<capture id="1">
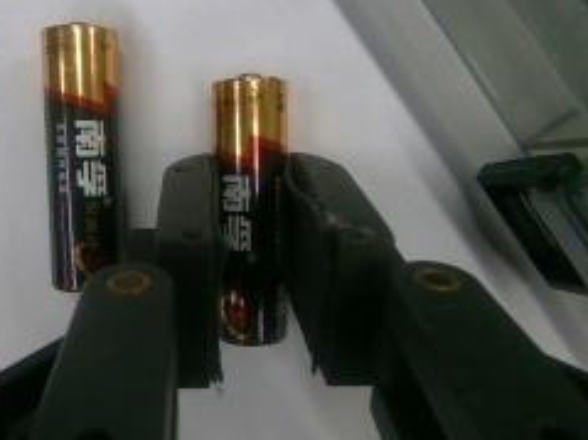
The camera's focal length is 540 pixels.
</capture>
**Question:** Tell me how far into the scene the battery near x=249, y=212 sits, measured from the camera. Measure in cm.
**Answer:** 9.0

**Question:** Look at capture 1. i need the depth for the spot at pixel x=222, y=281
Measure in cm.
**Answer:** 9.3

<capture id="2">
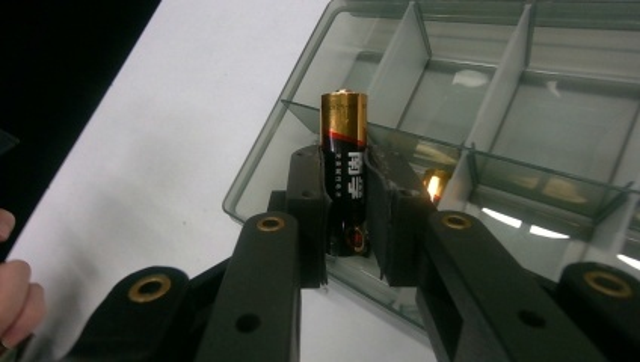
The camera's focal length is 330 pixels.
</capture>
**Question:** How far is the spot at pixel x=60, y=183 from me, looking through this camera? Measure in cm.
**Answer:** 34.5

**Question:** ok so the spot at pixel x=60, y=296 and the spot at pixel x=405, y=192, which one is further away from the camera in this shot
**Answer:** spot at pixel x=60, y=296

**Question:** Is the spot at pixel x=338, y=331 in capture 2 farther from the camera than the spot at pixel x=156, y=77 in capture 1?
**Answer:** Yes

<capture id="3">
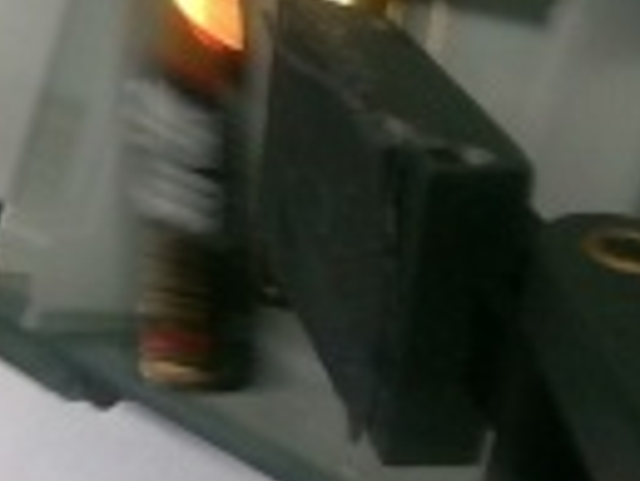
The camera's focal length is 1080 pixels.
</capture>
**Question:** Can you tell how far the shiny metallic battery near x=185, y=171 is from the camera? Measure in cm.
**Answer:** 12.8

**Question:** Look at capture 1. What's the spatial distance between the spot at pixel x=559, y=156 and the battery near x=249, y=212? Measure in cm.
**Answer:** 4.9

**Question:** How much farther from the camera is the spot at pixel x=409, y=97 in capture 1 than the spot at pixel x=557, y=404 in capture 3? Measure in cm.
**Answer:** 3.4

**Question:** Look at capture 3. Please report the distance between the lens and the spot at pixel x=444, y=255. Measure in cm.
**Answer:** 8.1

